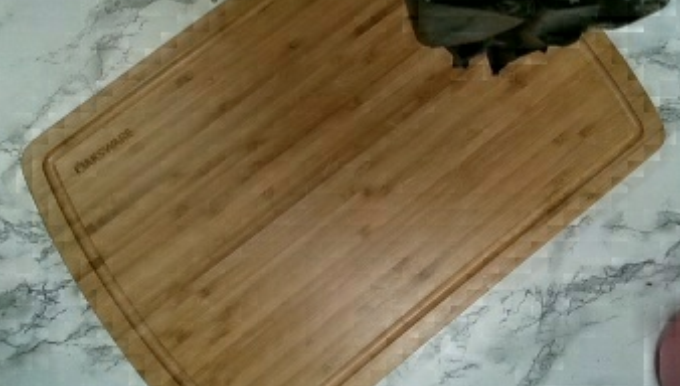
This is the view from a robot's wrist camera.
If I'm looking through this camera, how far away is the spot at (343, 240)? Use a full sentence.

The image puts the spot at (343, 240) at a depth of 452 millimeters.

Distance from camera to the spot at (524, 310): does it exceed 300 millimeters? (yes/no)

Yes.

Tell me the distance from the camera to the spot at (377, 47). Use a full sentence.

In camera coordinates, the spot at (377, 47) has a depth of 471 millimeters.

What's the range from the camera to the spot at (598, 175)? Use a full sentence.

The distance from the camera to the spot at (598, 175) is 452 millimeters.

Tell me the distance from the viewpoint to the spot at (616, 304). Use a full sentence.

From the lens, the spot at (616, 304) is about 449 millimeters away.

what is distance of the spot at (111, 59) to the camera
Use a full sentence.

The distance between the camera and the spot at (111, 59) comes out to 497 millimeters.

what is distance of the spot at (71, 83) to the camera
Use a full sentence.

Relative to the camera, the spot at (71, 83) sits at a depth of 494 millimeters.

